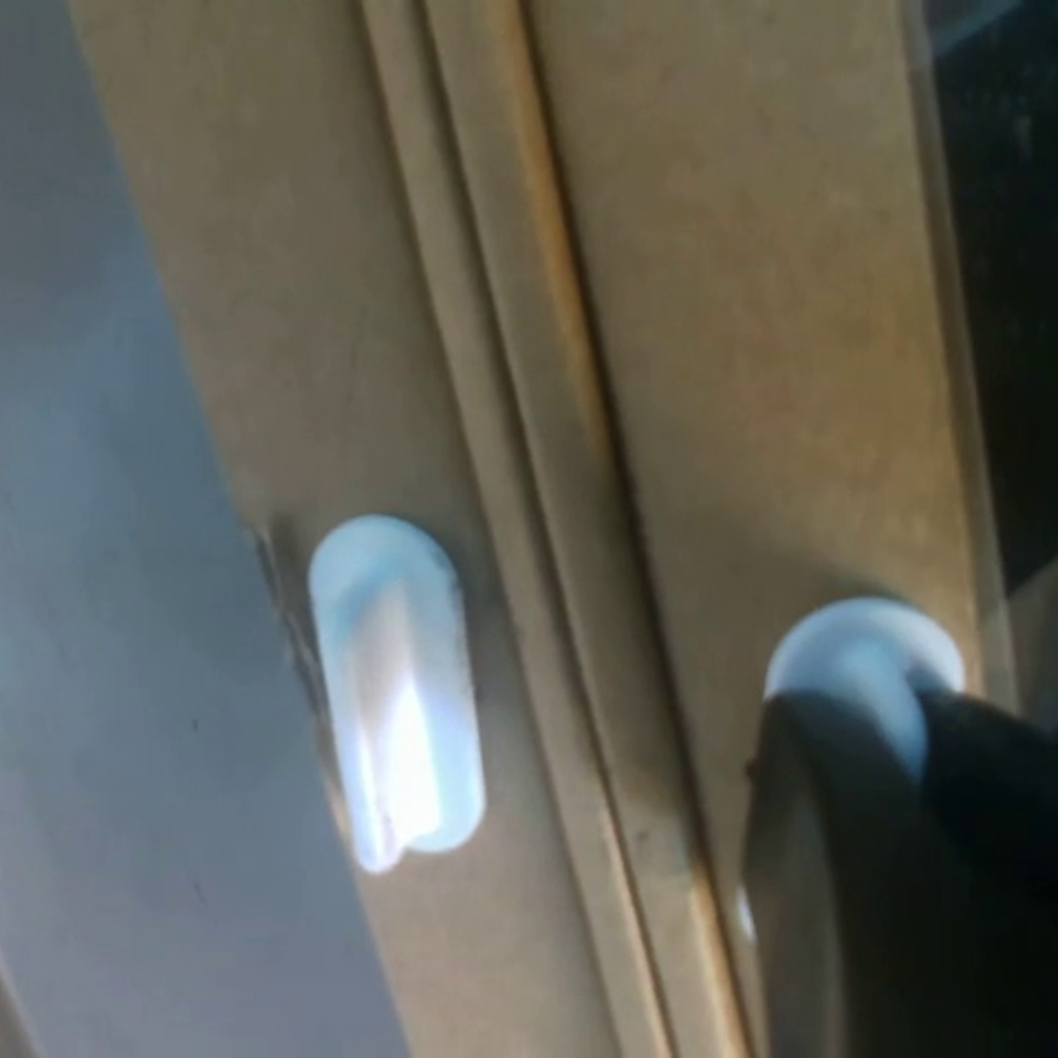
1. The white oval handle located at (395, 691) width?
approx. 0.014 m
2. Quick check: how far is the brown shoe box located at (278, 265) from the white oval handle located at (395, 691)?
approx. 0.041 m
